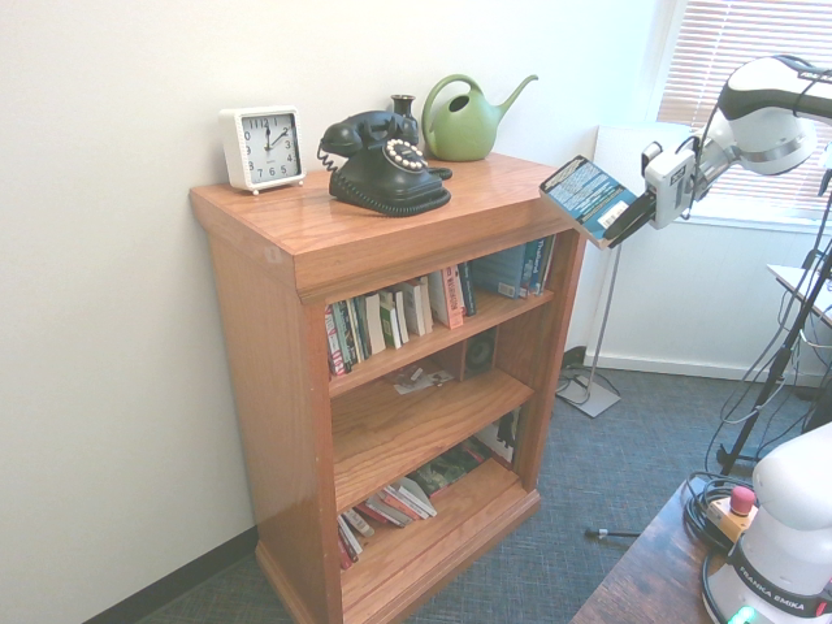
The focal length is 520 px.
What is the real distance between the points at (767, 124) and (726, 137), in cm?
10.2
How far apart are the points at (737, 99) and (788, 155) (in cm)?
12.4
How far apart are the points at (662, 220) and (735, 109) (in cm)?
22.9
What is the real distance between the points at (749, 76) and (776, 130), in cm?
9.0
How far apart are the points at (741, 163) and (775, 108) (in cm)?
14.6
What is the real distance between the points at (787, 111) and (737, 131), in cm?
8.2
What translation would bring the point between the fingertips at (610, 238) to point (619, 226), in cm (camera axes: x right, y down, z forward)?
0.8, -1.8, -2.0
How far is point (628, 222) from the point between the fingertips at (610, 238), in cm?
4.2
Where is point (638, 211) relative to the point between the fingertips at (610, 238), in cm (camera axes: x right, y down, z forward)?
3.7, -4.2, -3.3
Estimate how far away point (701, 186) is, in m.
0.905
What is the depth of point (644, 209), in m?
0.895
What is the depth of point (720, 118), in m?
0.872
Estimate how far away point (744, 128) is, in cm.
78.3
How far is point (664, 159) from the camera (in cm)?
82.9
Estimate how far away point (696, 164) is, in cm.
86.7
